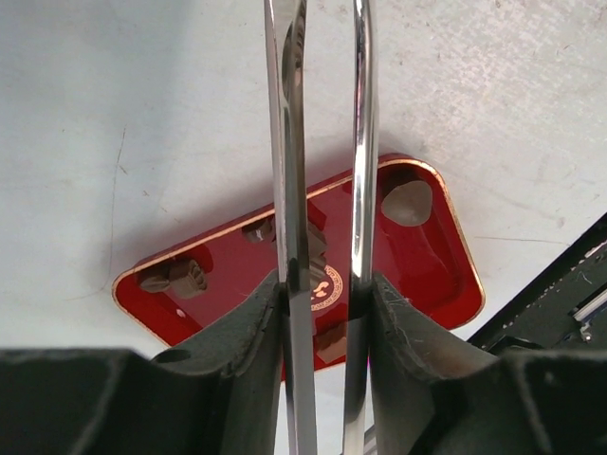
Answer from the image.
how much do we shift the wrist sideways to center the fingers on the red tray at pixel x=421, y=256 0.07 m to the right
If the gripper moves 0.2 m in the direction it points, is it still short of the red tray, or not? no
